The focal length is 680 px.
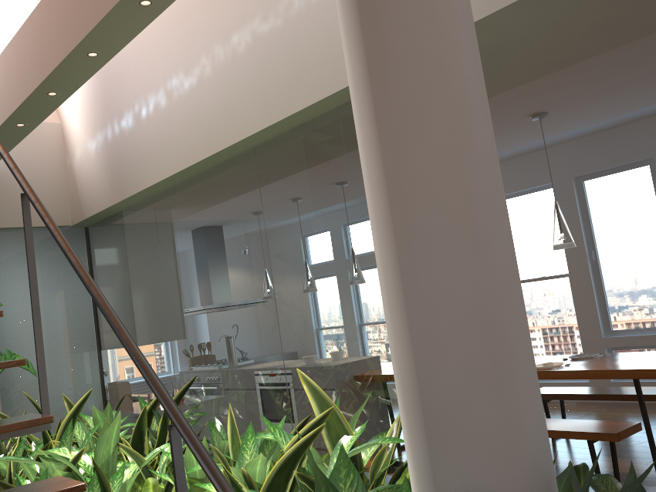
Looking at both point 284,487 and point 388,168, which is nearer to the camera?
point 388,168

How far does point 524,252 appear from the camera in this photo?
7.84 metres

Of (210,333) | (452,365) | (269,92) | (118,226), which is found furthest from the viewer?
(118,226)

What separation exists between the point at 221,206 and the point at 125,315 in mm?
1542

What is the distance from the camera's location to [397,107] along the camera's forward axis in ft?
5.08

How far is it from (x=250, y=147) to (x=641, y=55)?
2.29m

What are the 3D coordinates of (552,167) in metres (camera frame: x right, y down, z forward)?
(2.41, -0.84, 7.39)

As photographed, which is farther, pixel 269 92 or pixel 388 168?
pixel 269 92

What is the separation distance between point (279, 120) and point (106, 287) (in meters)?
2.61

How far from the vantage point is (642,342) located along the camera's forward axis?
22.3ft

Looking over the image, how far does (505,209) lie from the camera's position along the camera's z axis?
1.60 m

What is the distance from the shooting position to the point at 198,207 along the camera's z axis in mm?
4085

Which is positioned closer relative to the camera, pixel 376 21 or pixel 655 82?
pixel 376 21

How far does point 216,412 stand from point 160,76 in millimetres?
2032

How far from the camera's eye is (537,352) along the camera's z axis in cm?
776

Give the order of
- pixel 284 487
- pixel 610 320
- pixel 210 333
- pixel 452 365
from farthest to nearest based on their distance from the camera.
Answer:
pixel 610 320
pixel 210 333
pixel 284 487
pixel 452 365

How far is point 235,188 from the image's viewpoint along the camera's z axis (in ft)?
12.4

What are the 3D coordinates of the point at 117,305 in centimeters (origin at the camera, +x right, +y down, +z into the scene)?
(-155, 44, 503)

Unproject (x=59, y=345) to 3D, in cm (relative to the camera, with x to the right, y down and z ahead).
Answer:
(-203, 75, 513)

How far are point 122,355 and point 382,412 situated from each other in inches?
105

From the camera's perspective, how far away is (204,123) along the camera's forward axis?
3.70m

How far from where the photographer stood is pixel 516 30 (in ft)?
8.17

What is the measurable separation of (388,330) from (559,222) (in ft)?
11.8
